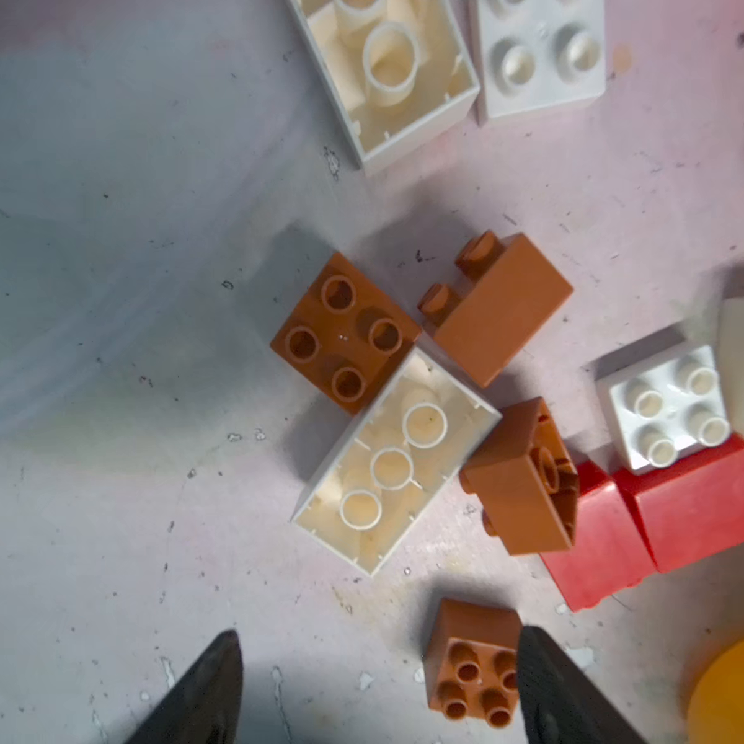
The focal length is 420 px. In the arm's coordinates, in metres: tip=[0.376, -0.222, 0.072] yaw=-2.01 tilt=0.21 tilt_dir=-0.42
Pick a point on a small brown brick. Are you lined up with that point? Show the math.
Small brown brick: at (475, 664)
Where the gripper would land: (374, 543)
Error right in the image ≈ 0.035 m
Error up in the image ≈ -0.043 m
Image right, in the arm's axes = (cos(yaw), sin(yaw)) = (cos(-2.01), sin(-2.01)) = (-0.425, -0.905)
Image up, in the arm's axes = (-sin(yaw), cos(yaw)) = (0.905, -0.425)
Move = error right * image right + error up * image up = 0.035 * (-0.425, -0.905) + (-0.043) * (0.905, -0.425) = (-0.054, -0.013) m
Target = tip + move = (0.376, -0.222) + (-0.054, -0.013) = (0.322, -0.235) m
Length of the move = sqrt((-0.054)^2 + (-0.013)^2) = 0.056 m
Lined up (within 0.02 m)? 0.056 >= 0.02, so no
